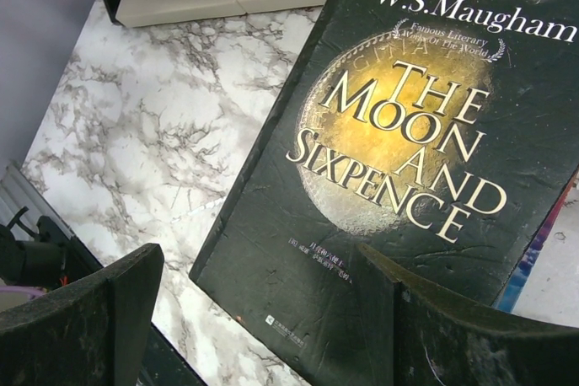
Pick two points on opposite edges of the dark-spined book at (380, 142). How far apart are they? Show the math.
True size ≈ 14.9 cm
Opposite edges: (285, 84), (533, 236)
Size in pixels = √((533 - 285)² + (236 - 84)²) = 291 px
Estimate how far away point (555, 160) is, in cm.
14.9
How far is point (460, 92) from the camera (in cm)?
16.9
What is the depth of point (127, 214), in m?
0.479
